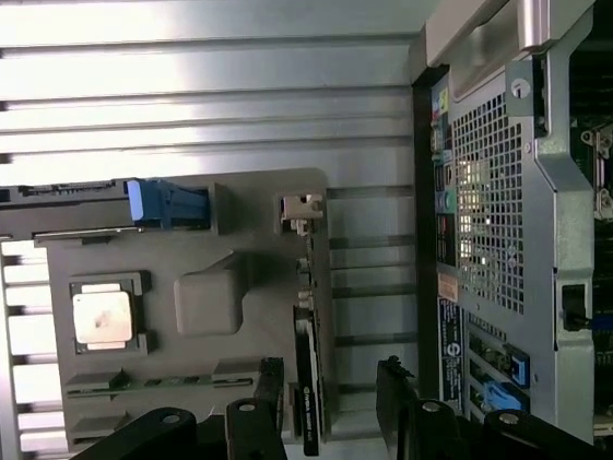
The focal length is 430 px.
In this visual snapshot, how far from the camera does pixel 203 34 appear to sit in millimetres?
335

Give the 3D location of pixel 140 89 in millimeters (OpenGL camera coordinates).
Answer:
(-129, 110, -337)

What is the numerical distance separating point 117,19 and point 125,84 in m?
0.05

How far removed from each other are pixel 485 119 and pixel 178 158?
22.4cm

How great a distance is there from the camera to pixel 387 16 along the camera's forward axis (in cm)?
33.5

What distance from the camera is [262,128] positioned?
0.34 m

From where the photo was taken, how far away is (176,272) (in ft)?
1.09

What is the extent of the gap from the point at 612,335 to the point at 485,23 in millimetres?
262

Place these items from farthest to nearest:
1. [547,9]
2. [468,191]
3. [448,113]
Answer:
[448,113] → [468,191] → [547,9]

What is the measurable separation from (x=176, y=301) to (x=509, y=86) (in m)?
0.18

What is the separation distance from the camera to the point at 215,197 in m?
0.30

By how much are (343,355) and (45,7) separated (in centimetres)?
35.9

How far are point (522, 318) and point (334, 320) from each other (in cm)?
16.7

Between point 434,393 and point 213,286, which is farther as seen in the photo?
point 434,393

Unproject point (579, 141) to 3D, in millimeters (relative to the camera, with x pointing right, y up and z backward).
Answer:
(208, 67, -323)

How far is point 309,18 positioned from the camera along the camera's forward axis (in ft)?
1.10

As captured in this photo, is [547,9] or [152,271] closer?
[547,9]

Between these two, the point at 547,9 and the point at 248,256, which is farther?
the point at 248,256

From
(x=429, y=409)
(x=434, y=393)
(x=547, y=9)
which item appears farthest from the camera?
(x=434, y=393)

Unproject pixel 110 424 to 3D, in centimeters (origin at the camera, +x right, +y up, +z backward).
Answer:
(-14.8, -14.7, -32.1)

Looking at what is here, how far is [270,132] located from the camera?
13.34 inches

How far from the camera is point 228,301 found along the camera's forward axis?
197 millimetres

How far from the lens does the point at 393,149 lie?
340 mm
